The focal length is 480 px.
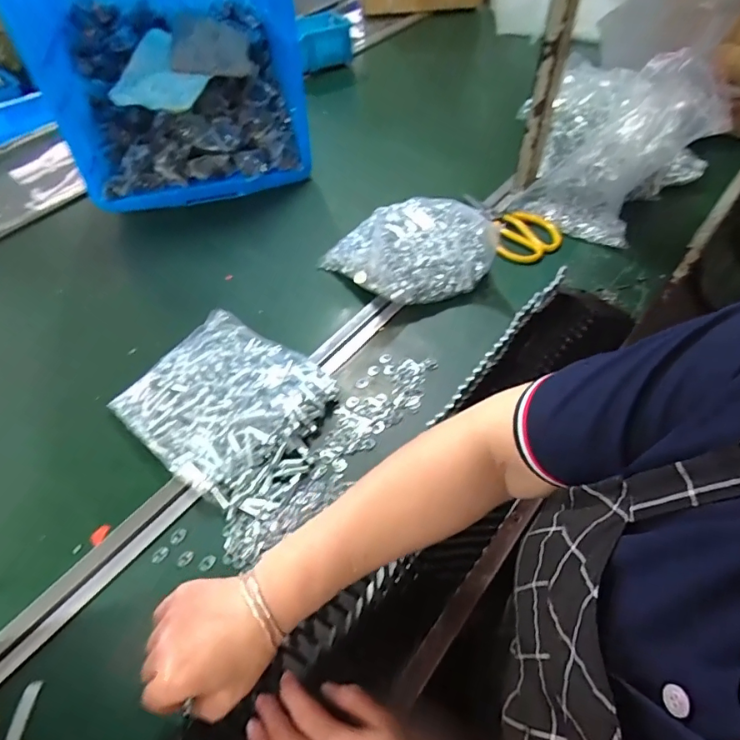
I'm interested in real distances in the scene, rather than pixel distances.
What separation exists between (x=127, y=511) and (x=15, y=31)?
0.71 meters

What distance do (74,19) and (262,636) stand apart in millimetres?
997

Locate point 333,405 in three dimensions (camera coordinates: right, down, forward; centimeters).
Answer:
(-4.4, 4.3, 58.0)

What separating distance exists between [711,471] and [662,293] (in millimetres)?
542

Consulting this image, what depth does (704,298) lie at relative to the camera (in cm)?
120.3

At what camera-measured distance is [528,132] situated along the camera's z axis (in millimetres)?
760

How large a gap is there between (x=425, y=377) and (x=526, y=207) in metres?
0.39

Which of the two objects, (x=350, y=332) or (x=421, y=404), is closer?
(x=421, y=404)

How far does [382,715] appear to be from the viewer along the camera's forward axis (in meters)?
0.38

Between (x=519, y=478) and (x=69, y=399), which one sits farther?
(x=69, y=399)

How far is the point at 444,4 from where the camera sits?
5.297 ft

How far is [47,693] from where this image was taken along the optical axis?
0.42 meters

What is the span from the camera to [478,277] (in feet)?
2.23

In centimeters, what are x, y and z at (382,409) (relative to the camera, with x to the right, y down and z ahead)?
(1.6, 4.8, 58.1)

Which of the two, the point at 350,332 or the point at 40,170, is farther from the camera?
the point at 40,170

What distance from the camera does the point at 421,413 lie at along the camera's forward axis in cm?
57.8

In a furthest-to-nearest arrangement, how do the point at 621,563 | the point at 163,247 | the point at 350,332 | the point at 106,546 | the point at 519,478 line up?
1. the point at 163,247
2. the point at 350,332
3. the point at 106,546
4. the point at 519,478
5. the point at 621,563

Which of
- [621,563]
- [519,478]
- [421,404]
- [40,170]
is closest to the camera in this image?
[621,563]

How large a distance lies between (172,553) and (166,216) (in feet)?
2.04

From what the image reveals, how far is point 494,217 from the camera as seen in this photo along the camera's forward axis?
2.554ft

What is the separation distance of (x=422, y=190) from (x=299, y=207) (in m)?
0.99

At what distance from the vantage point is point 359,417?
57.5 centimetres

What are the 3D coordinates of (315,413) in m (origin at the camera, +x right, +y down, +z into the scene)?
(-0.064, 0.051, 0.565)
